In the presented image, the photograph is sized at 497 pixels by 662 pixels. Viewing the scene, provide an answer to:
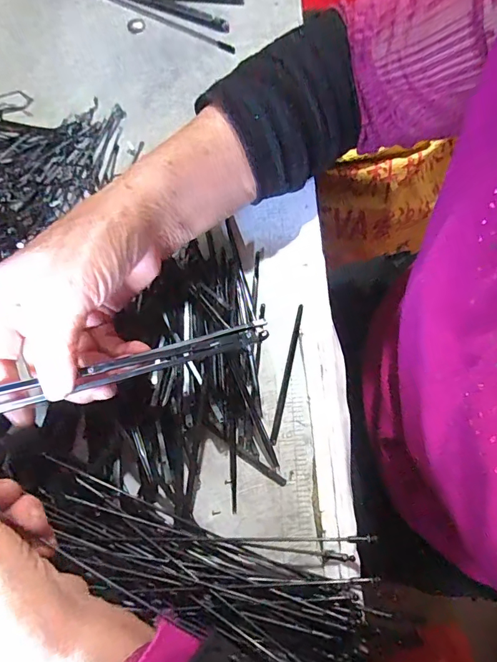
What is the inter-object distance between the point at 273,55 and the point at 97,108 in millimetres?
168

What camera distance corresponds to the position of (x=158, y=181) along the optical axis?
25.2 centimetres

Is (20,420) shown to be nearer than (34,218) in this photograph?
Yes

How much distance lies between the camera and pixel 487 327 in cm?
23.1

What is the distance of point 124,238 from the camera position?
9.12 inches

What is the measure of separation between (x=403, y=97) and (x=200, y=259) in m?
0.172

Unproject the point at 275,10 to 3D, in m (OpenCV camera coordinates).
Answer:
(0.029, -0.291, 0.439)

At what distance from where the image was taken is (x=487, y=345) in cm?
22.8

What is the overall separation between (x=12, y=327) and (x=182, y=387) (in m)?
0.095

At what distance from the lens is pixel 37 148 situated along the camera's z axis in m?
0.376

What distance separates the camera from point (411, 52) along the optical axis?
0.265m

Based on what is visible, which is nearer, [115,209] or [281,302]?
[115,209]

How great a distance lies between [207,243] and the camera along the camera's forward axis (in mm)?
324

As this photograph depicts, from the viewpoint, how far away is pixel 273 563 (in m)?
0.234

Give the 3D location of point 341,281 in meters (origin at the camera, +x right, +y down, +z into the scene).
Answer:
(0.108, -0.051, 0.486)

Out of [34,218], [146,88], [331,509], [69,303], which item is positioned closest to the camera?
[69,303]

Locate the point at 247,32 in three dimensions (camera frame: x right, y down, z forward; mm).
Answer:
(3, -267, 432)

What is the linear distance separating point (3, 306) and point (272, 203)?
7.73 inches

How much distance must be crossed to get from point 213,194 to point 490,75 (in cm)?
16.1

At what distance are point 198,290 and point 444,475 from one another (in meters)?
0.191

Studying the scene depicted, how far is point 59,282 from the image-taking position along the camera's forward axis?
220 millimetres

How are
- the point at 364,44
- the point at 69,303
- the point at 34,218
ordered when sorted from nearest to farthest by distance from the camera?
the point at 69,303
the point at 364,44
the point at 34,218

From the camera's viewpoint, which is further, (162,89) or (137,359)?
(162,89)
